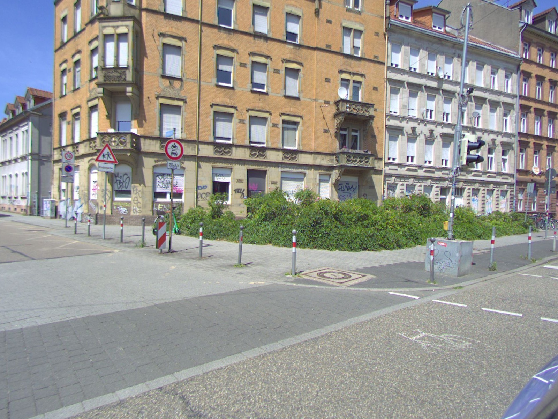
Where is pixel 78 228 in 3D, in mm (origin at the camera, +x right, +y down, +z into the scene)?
(-10424, 925, 17594)

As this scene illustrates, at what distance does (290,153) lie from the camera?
75.5 ft

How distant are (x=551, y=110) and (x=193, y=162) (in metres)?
35.0

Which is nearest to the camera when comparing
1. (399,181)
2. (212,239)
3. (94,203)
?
(212,239)

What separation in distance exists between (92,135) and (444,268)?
20.4 meters

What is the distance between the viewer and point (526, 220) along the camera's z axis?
23.1 m

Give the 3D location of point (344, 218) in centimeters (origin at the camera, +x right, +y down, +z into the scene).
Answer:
(230, 30, 1239)

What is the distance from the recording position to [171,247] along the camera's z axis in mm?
10598

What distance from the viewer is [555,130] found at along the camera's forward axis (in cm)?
3505

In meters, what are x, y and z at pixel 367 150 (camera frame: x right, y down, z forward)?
(6.08, -3.96, 24.19)

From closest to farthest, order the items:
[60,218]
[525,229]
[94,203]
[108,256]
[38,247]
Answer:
[108,256], [38,247], [94,203], [525,229], [60,218]

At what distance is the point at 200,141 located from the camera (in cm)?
2045

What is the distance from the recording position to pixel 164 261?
331 inches

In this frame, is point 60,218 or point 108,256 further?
point 60,218

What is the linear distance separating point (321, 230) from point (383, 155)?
54.0ft

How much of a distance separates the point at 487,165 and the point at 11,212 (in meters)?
43.3

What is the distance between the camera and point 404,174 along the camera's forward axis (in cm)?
2684

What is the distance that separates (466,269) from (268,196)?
25.4 feet

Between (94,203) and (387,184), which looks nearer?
(94,203)

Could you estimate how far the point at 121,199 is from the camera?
63.9ft

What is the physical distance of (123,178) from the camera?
19.4m

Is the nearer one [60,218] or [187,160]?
[187,160]

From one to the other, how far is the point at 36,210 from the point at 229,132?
1824cm
